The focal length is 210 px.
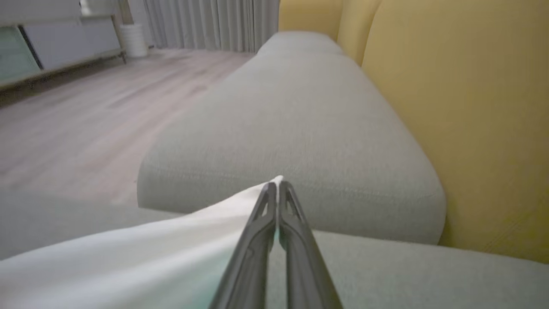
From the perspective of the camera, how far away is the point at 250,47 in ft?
10.09

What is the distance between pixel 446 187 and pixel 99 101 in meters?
2.01

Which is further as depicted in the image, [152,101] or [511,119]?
[152,101]

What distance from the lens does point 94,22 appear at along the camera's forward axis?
1911 millimetres

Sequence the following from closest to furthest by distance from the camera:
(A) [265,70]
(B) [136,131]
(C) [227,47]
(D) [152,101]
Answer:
1. (A) [265,70]
2. (B) [136,131]
3. (D) [152,101]
4. (C) [227,47]

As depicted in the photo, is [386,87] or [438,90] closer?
[438,90]

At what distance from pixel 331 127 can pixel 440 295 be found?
314 mm

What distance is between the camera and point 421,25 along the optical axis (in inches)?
22.22

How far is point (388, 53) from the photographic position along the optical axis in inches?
30.61

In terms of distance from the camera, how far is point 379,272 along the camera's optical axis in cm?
19.1

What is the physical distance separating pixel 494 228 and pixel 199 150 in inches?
19.17

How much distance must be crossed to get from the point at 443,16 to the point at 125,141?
1.31m

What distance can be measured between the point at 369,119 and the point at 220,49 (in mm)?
3333

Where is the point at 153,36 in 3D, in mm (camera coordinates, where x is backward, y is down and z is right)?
(-3143, -2068, -1851)

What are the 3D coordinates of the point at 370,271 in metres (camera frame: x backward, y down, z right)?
(-0.190, 0.091, 0.087)

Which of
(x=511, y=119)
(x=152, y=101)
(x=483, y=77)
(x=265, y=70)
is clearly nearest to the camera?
(x=511, y=119)

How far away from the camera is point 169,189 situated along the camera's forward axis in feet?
1.18

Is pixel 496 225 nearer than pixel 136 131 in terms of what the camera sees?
Yes

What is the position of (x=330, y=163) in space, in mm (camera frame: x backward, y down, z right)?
(-348, -14, 91)

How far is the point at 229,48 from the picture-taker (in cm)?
311.7

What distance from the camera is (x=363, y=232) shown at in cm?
33.1

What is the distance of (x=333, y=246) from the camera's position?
0.22 metres

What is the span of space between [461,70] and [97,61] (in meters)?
3.32
